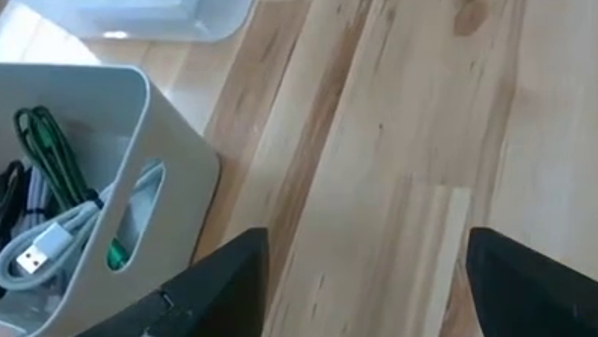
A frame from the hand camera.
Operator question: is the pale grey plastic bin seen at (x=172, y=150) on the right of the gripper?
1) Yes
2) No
2
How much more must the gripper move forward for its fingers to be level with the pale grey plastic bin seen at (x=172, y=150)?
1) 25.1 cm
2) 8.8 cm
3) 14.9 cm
3
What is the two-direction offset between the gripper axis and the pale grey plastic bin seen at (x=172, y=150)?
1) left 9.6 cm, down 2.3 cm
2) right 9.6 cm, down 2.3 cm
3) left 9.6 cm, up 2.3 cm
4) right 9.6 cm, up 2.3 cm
1
